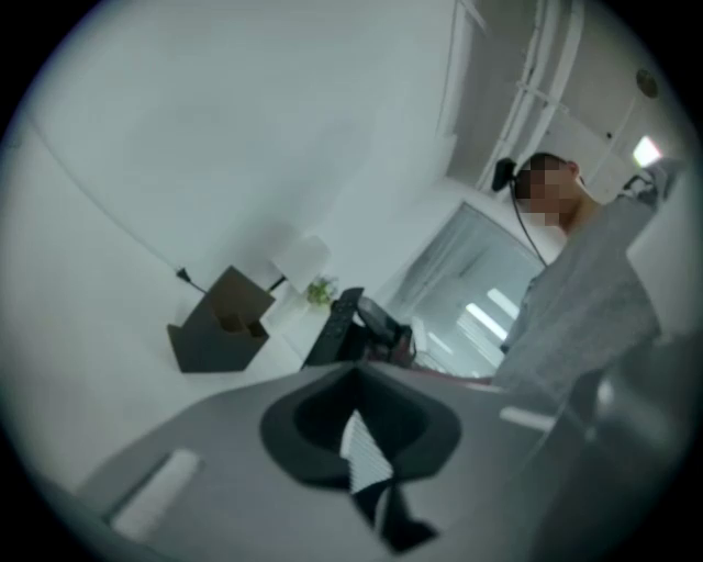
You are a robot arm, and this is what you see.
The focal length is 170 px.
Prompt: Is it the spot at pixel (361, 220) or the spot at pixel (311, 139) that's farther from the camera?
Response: spot at pixel (361, 220)

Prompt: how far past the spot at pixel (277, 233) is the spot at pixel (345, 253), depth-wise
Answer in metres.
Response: 0.410

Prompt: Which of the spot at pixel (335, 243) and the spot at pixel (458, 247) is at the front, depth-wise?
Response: spot at pixel (335, 243)

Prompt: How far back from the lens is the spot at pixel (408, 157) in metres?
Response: 0.744

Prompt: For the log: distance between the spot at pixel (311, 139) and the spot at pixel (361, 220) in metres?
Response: 0.482

